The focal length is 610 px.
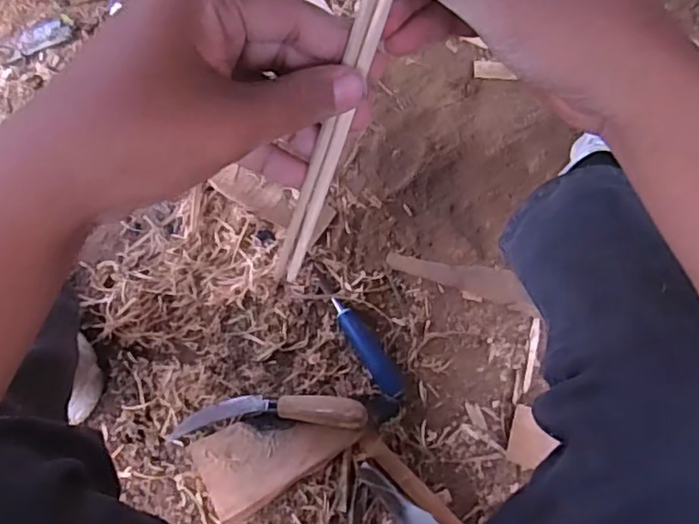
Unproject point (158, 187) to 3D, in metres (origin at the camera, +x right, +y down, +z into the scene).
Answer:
(-0.068, -0.027, 0.216)

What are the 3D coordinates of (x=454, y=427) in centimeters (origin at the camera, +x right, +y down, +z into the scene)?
(11.1, 17.3, 66.8)

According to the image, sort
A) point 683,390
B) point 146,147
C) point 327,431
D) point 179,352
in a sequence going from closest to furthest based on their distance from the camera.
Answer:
point 146,147
point 683,390
point 327,431
point 179,352

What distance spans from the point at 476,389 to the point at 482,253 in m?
0.165

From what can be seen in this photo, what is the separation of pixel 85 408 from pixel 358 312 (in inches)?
12.16

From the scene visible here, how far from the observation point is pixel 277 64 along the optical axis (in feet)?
0.852

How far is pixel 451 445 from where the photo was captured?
662mm

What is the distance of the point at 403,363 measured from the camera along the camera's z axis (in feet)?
2.291

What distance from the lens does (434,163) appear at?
794 millimetres

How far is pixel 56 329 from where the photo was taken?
469 millimetres

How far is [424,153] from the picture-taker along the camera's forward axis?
0.796m

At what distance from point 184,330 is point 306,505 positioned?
23.3 centimetres

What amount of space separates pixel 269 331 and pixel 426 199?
260 millimetres

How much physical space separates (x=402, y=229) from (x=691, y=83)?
0.546m

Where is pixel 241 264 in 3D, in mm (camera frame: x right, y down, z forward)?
(-127, 0, 718)

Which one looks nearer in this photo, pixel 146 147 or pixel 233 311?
pixel 146 147

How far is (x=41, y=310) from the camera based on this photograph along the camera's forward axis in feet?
0.747

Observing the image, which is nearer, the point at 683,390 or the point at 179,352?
the point at 683,390

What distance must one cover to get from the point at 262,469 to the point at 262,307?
17.3 cm

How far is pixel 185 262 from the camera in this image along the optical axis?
0.721 meters

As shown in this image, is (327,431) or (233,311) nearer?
(327,431)

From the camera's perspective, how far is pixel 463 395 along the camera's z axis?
2.236ft

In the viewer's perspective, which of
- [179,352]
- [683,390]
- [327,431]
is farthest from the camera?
[179,352]
